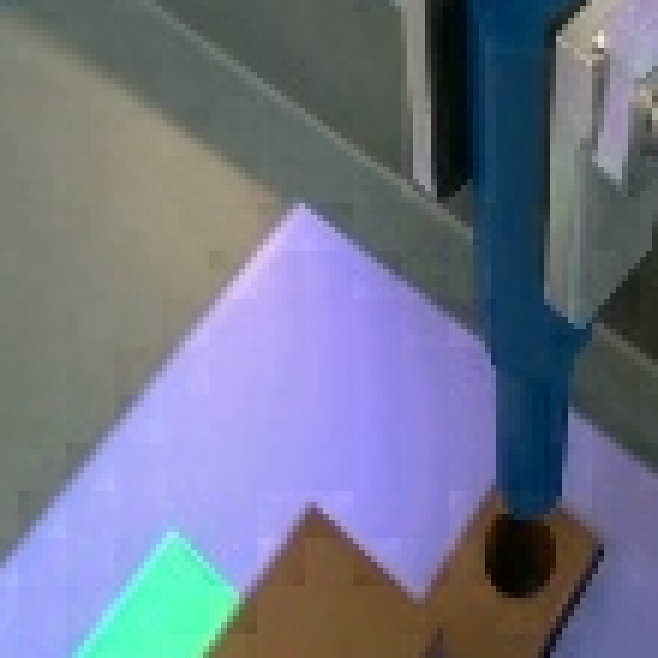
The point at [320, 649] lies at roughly 15.7 centimetres from the camera.
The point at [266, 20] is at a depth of 40.3 centimetres.
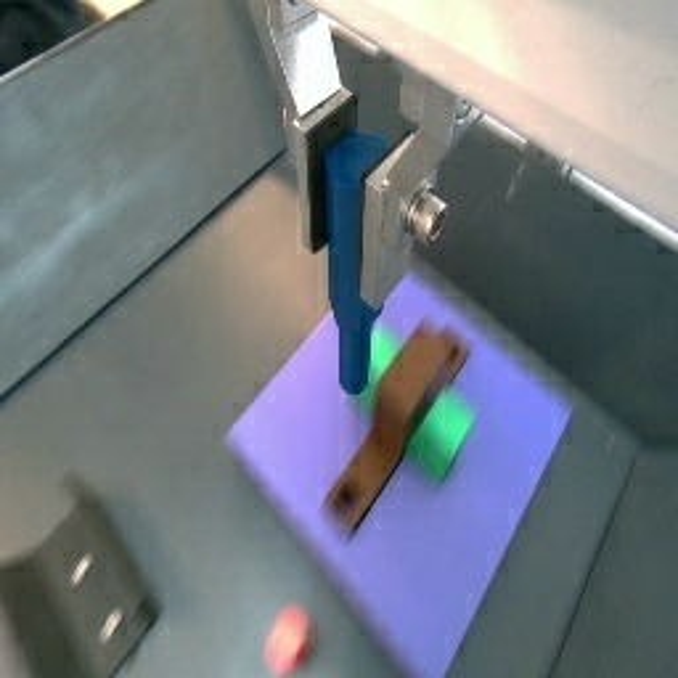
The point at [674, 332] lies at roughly 37.5 centimetres from the camera.
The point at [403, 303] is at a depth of 44.2 centimetres.
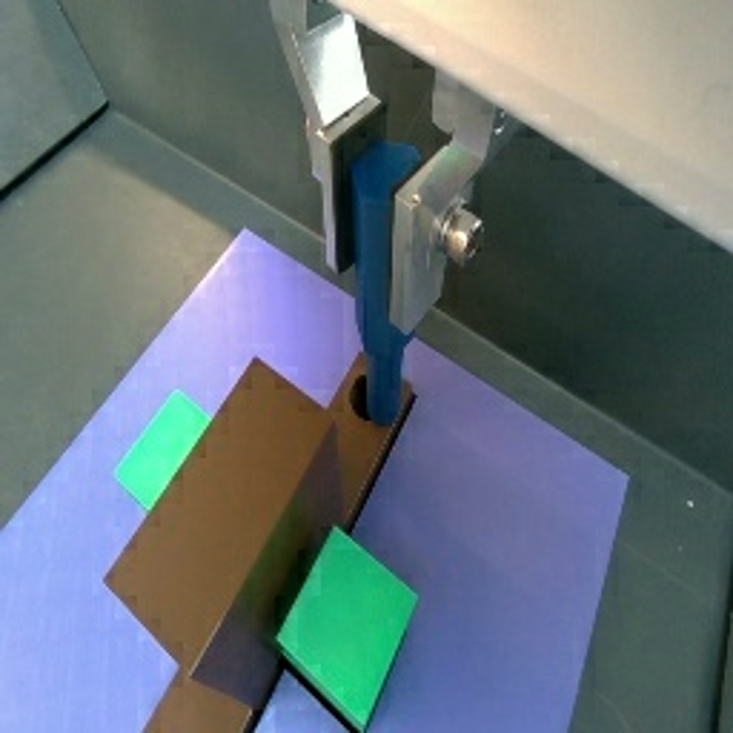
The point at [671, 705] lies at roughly 21.3 centimetres from the camera.
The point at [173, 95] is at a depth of 36.0 centimetres.
